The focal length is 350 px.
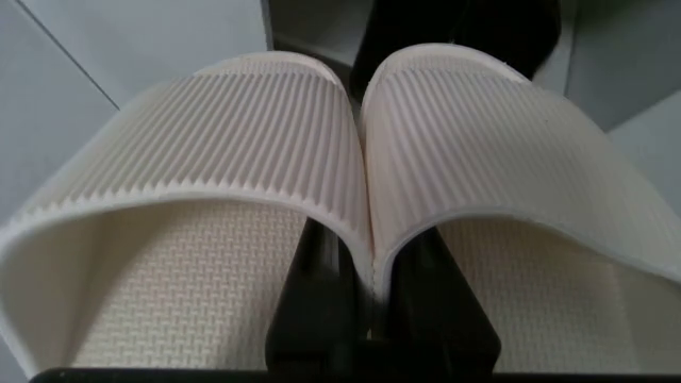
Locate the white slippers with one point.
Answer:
[362, 182]

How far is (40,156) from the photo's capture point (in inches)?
24.70
